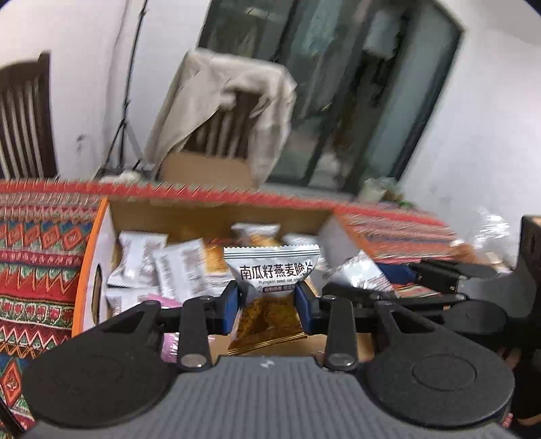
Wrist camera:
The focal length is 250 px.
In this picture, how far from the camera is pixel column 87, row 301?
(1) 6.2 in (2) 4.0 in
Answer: 1
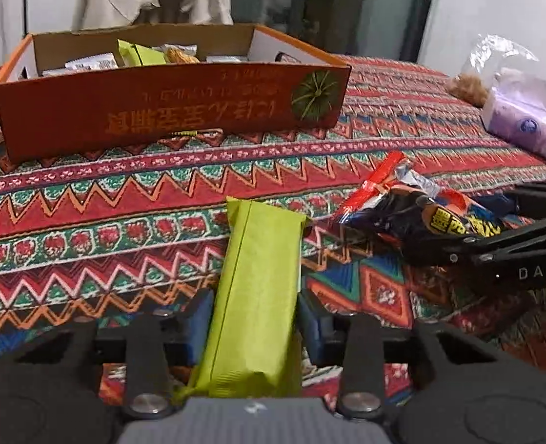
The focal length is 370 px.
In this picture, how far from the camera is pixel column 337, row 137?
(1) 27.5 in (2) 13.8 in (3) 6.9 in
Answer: 2
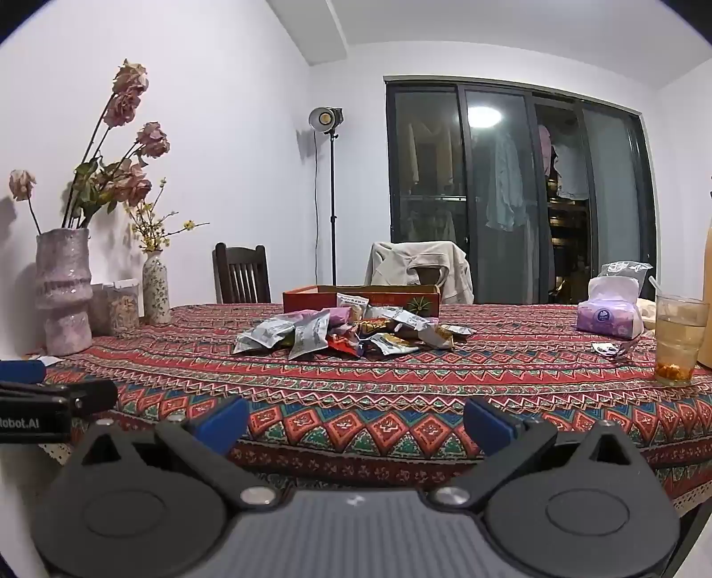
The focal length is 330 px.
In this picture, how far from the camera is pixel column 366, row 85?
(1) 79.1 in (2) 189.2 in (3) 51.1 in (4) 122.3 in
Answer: 1
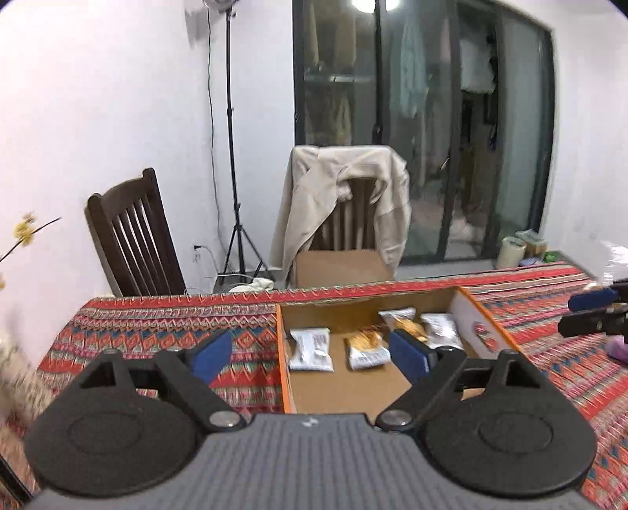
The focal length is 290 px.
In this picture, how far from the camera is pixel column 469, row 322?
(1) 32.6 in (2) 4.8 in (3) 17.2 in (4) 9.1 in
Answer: 3
